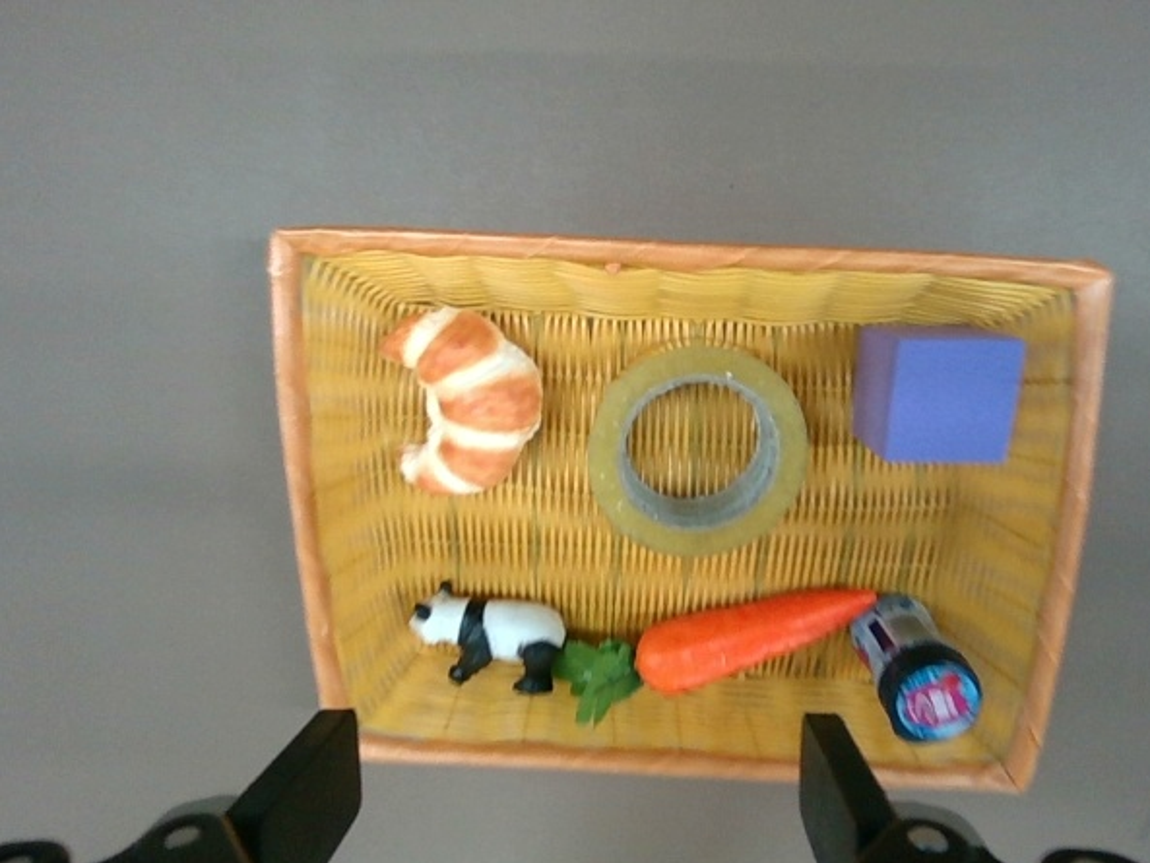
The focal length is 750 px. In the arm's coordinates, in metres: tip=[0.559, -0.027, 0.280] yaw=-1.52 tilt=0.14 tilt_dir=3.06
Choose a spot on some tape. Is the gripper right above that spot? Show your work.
Tape: pixel (718, 522)
Going straight down, the gripper lands at: (614, 495)
Error right in the picture ≈ 0.054 m
Error up in the picture ≈ -0.017 m
Picture right, in the arm's axes = (cos(yaw), sin(yaw)) = (cos(-1.52), sin(-1.52)) = (0.051, -0.999)
Picture up, in the arm's axes = (-sin(yaw), cos(yaw)) = (0.999, 0.051)
Move = error right × picture right + error up × picture up = 0.054 × (0.051, -0.999) + (-0.017) × (0.999, 0.051) = (-0.014, -0.055) m
New position = tip + move = (0.559, -0.027) + (-0.014, -0.055) = (0.545, -0.082) m
Distance to move = √((-0.014)² + (-0.055)²) = 0.057 m
Lined up (within 0.02 m)? 0.057 ≥ 0.02, so no
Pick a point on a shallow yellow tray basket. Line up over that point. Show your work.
Shallow yellow tray basket: pixel (980, 542)
Going straight down, the gripper lands at: (614, 495)
Error right in the picture ≈ 0.206 m
Error up in the picture ≈ -0.039 m
Picture right, in the arm's axes = (cos(yaw), sin(yaw)) = (cos(-1.52), sin(-1.52)) = (0.051, -0.999)
Picture up, in the arm's axes = (-sin(yaw), cos(yaw)) = (0.999, 0.051)
Move = error right × picture right + error up × picture up = 0.206 × (0.051, -0.999) + (-0.039) × (0.999, 0.051) = (-0.028, -0.208) m
New position = tip + move = (0.559, -0.027) + (-0.028, -0.208) = (0.531, -0.235) m
Distance to move = √((-0.028)² + (-0.208)²) = 0.210 m
Lined up before the move (within 0.02 m)? 0.210 ≥ 0.02, so no
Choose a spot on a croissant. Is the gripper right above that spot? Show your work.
Croissant: pixel (485, 386)
Going straight down, the gripper lands at: (614, 495)
Error right in the picture ≈ -0.062 m
Error up in the picture ≈ 0.057 m
Picture right, in the arm's axes = (cos(yaw), sin(yaw)) = (cos(-1.52), sin(-1.52)) = (0.051, -0.999)
Picture up, in the arm's axes = (-sin(yaw), cos(yaw)) = (0.999, 0.051)
Move = error right × picture right + error up × picture up = -0.062 × (0.051, -0.999) + 0.057 × (0.999, 0.051) = (0.054, 0.065) m
New position = tip + move = (0.559, -0.027) + (0.054, 0.065) = (0.613, 0.038) m
Distance to move = √(0.054² + 0.065²) = 0.085 m
Lined up (within 0.02 m)? 0.085 ≥ 0.02, so no
